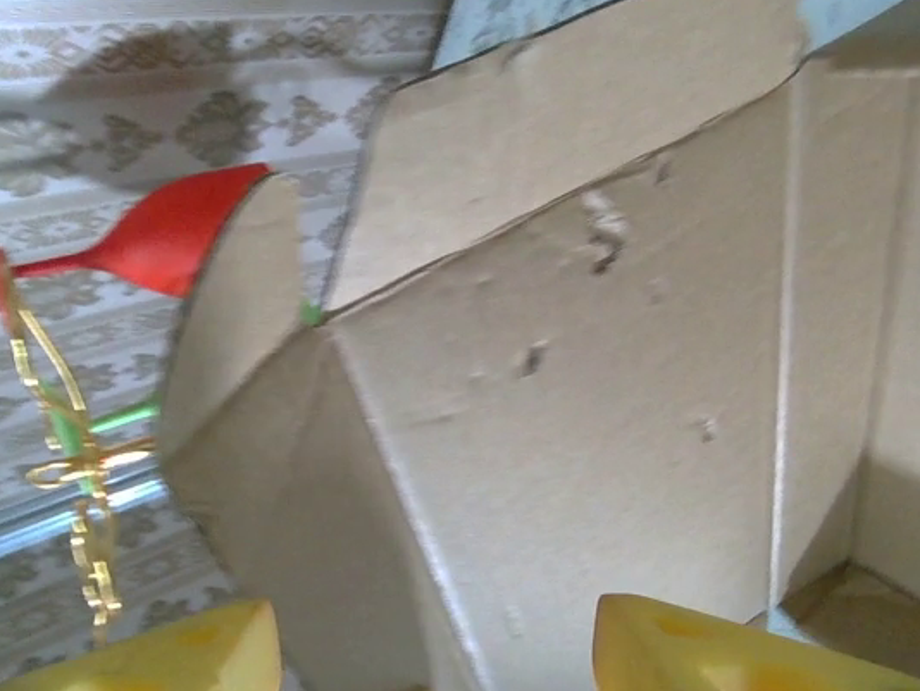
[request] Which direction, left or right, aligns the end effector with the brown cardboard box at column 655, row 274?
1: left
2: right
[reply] 2
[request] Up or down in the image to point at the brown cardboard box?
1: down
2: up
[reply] 2
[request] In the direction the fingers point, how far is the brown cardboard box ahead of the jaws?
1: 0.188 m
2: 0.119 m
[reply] 2
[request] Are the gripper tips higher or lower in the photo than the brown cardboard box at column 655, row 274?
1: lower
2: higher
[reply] 1
